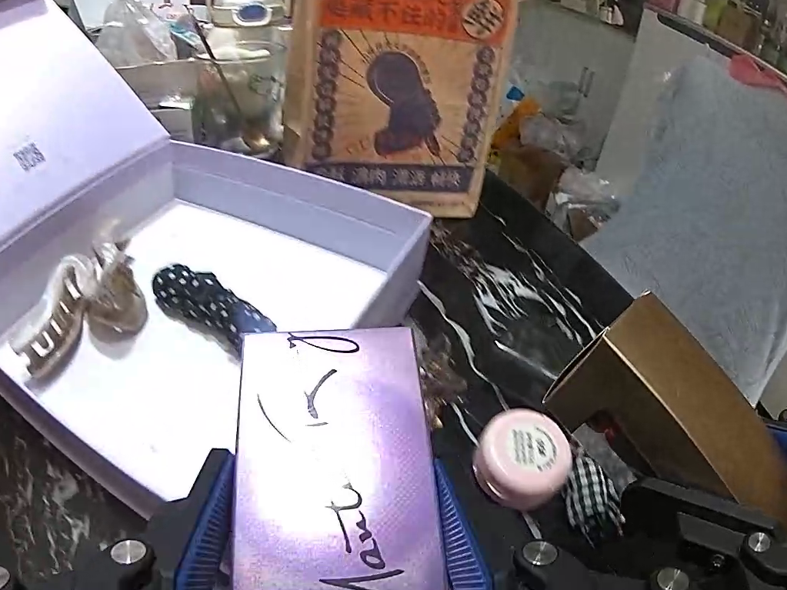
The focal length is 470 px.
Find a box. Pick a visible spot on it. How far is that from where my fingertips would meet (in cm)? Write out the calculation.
Where the fingertips would meet: pixel (327, 462), depth: about 13.1 cm
Box: pixel (337, 528), depth: about 10.3 cm
Ahead = object depth - fingertip depth = 10.3 - 13.1 = -2.8 cm
Right of the fingertips: about 0.2 cm
Down from the fingertips: about 0.9 cm
Total distance = sqrt(ahead^2 + right^2 + down^2) = sqrt((-2.8)^2 + 0.2^2 + 0.9^2) = 2.9 cm
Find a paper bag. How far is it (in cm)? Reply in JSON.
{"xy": [405, 18], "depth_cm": 26.0}
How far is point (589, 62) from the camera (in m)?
1.651
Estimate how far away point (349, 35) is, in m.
0.265
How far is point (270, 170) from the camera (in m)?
0.317
